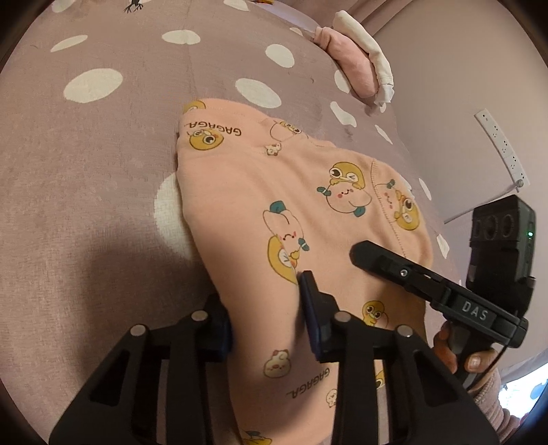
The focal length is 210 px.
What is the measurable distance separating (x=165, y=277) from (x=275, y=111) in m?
0.214

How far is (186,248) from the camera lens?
0.358 feet

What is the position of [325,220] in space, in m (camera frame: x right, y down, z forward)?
(0.037, -0.003, 0.143)

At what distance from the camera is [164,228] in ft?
0.350

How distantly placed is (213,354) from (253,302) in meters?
0.029

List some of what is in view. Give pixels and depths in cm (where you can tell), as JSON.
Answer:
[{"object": "small peach-pink garment", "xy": [240, 192], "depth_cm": 11.1}, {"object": "mauve spotted blanket", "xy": [86, 171]}, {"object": "power strip", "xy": [500, 144]}]

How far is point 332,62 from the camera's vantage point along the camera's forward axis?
0.391 m

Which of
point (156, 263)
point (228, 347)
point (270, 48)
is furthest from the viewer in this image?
point (270, 48)

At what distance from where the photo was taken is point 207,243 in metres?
0.098

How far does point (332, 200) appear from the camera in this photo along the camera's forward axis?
0.152m

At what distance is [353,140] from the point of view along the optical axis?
0.306 m

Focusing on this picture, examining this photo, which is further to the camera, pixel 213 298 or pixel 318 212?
pixel 318 212

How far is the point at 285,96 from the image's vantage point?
26.1 centimetres

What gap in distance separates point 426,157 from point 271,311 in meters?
1.117

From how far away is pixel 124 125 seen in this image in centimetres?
11.6

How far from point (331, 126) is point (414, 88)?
1.042m

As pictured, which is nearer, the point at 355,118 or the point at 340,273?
the point at 340,273

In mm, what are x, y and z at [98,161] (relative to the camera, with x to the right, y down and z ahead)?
(-112, -41, 96)
